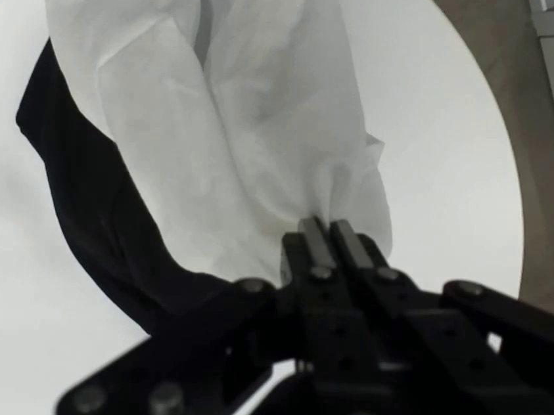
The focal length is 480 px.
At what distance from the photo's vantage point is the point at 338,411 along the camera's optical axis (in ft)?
0.253

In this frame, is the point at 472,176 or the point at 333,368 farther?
the point at 472,176

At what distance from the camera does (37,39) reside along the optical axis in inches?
16.27

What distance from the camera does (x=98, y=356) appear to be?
0.518 meters

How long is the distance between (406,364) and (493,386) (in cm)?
2.1

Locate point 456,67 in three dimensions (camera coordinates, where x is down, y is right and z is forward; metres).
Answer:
(-0.140, 0.179, 0.499)

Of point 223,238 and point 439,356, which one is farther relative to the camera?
point 223,238

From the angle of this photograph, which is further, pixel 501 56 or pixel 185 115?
pixel 501 56

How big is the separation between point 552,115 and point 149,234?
4.184 ft

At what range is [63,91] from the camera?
0.402 m

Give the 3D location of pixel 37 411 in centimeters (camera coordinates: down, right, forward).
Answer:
(22.8, -26.7, 52.0)

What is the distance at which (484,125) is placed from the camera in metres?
0.522

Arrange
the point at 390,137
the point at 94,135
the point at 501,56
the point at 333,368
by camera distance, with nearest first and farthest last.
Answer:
the point at 333,368 < the point at 94,135 < the point at 390,137 < the point at 501,56

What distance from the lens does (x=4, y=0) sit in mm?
397

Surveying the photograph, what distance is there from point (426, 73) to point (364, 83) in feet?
0.211

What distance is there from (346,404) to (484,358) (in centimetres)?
3.3

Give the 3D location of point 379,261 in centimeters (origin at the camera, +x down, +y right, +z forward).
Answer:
(1.6, 3.0, 14.7)

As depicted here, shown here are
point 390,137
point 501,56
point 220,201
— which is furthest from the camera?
point 501,56

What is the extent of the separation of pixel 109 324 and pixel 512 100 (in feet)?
3.873

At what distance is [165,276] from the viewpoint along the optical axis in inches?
17.21

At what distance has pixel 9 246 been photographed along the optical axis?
47.1cm

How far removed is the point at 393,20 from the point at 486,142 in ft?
0.541

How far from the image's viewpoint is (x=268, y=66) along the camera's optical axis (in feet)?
0.613
